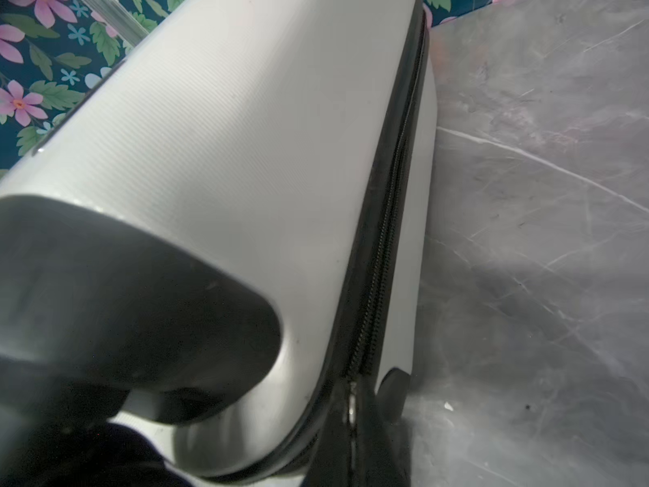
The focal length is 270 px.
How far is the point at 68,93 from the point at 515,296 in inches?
33.44

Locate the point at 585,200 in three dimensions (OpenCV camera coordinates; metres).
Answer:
(0.204, -0.032, 0.192)

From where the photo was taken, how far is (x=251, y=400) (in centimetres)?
9.7

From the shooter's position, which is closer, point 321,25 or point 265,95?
point 265,95

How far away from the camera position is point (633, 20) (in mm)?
225

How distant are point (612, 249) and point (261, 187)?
239 millimetres

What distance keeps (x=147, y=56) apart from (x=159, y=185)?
4.4 cm

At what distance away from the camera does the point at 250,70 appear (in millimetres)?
86

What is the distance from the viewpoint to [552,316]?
177 millimetres

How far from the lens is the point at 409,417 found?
20.3cm

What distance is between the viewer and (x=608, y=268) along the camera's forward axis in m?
0.169

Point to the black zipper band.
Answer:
[382, 236]

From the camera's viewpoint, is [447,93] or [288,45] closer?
[288,45]

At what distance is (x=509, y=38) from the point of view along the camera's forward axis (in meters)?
0.302

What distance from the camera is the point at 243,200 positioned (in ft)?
0.241

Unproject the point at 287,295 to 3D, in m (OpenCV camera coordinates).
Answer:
(-0.010, 0.014, 0.083)

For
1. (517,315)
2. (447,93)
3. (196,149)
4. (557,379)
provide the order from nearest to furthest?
1. (196,149)
2. (557,379)
3. (517,315)
4. (447,93)

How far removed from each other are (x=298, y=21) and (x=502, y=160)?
0.232m
